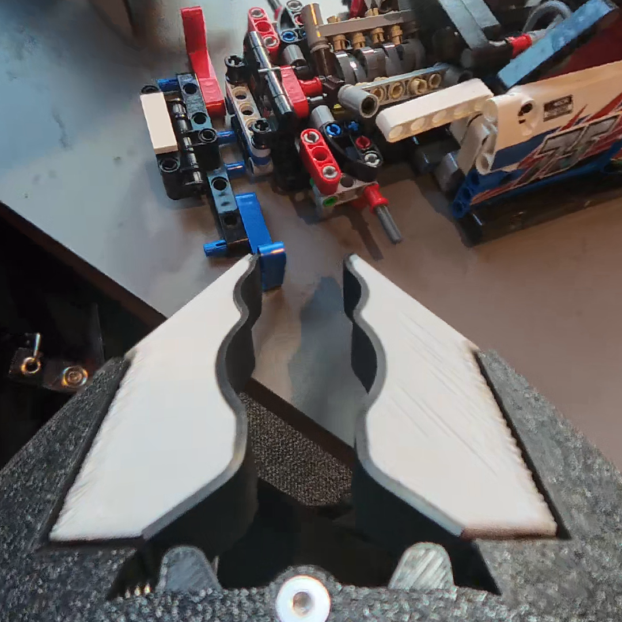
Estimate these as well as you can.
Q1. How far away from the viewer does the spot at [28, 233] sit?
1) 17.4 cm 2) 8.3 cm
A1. 1) 17.4 cm

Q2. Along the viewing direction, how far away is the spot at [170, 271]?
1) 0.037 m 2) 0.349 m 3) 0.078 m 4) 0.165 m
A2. 4) 0.165 m

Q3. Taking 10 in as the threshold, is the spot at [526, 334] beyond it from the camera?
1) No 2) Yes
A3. 1) No

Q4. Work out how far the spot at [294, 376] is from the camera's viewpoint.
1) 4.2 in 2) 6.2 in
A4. 2) 6.2 in

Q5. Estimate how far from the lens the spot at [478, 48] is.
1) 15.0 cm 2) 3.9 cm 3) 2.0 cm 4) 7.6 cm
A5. 1) 15.0 cm

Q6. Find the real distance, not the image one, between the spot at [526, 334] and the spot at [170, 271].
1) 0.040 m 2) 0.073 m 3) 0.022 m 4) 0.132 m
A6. 4) 0.132 m

